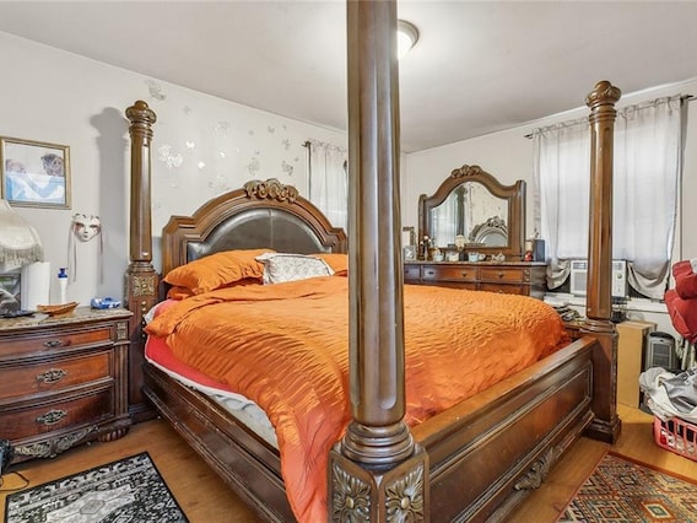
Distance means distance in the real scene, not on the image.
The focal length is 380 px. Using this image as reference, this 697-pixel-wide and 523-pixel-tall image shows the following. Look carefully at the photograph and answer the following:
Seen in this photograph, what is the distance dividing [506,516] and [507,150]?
3.52 meters

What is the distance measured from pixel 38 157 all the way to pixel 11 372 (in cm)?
131

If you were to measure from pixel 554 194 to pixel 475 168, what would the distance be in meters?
0.91

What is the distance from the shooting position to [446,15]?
202 cm

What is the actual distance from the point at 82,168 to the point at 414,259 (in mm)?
3321

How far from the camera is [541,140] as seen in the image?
3.61 meters

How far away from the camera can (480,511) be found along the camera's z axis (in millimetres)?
1236

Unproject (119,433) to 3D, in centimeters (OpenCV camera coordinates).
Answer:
(-135, 102, 228)

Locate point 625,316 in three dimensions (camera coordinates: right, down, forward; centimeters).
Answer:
(233, 46, 306)

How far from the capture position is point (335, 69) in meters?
2.67

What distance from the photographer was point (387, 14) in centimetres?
83

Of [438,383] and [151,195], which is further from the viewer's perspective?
[151,195]

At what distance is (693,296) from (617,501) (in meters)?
1.34

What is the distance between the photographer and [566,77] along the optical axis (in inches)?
108

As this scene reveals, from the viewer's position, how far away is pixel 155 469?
6.36 ft

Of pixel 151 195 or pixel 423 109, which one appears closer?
pixel 151 195

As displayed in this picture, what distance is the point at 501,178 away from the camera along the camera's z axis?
13.0 ft

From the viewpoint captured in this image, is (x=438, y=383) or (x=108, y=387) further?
(x=108, y=387)

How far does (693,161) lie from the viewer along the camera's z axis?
2.80 meters

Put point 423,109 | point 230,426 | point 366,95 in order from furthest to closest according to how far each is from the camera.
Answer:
1. point 423,109
2. point 230,426
3. point 366,95

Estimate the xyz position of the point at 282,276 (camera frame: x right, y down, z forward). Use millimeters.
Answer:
(-471, 111, 2744)

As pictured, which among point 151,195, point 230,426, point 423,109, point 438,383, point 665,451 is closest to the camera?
point 438,383

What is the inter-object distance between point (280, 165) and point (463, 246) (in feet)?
7.16
